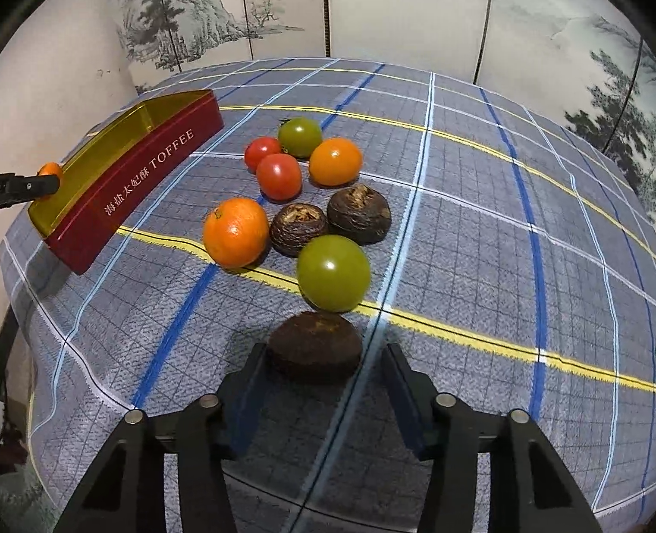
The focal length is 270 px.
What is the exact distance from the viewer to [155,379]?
0.373 ft

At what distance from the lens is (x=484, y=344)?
122 millimetres

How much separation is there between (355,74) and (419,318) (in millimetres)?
438

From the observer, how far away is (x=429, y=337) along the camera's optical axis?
0.417 ft

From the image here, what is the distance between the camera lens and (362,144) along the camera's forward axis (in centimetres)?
22.6

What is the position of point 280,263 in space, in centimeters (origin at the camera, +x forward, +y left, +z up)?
(15.5, 2.8, 0.2)

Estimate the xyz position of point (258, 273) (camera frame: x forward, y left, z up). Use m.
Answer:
(0.151, 0.040, -0.004)

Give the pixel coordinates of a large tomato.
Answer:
(333, 273)

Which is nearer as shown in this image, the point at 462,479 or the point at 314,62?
the point at 462,479

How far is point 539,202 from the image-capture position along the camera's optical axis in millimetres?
190

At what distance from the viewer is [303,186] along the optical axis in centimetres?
19.2

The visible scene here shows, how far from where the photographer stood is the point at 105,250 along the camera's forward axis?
0.169 meters

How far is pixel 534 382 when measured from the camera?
10.6 centimetres

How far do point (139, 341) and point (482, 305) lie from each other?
20.5 centimetres

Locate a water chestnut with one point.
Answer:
(315, 346)

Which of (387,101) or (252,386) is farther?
(387,101)

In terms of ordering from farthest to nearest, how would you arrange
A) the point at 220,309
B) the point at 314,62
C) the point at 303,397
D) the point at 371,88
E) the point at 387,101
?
the point at 314,62, the point at 371,88, the point at 387,101, the point at 220,309, the point at 303,397

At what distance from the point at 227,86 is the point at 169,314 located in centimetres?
43.6

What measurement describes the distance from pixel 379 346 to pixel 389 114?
26.5cm
